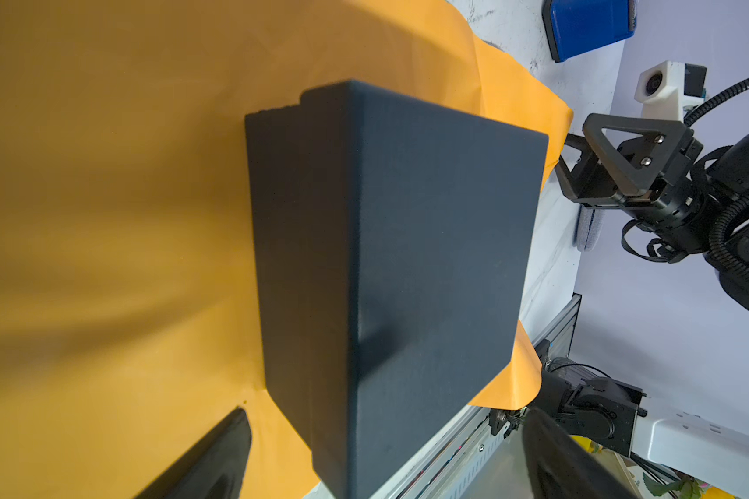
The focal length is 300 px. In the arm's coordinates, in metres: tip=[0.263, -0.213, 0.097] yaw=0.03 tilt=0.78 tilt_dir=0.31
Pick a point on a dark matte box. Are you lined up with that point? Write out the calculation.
Dark matte box: pixel (395, 187)
Going straight down, the gripper lands at: (369, 414)
Error right in the picture ≈ 0.010 m
Error up in the picture ≈ 0.070 m
Picture right, in the arm's axes = (cos(yaw), sin(yaw)) = (cos(0.03), sin(0.03)) = (1.000, 0.030)
Picture up, in the arm's axes = (-sin(yaw), cos(yaw)) = (-0.030, 1.000)
Move = error right × picture right + error up × picture up = 0.010 × (1.000, 0.030) + 0.070 × (-0.030, 1.000) = (0.008, 0.070) m
New position = tip + move = (0.263, -0.213) + (0.008, 0.070) = (0.271, -0.143) m
Distance to move = √(0.008² + 0.070²) = 0.070 m
Lined up (within 0.02 m)? 0.070 ≥ 0.02, so no
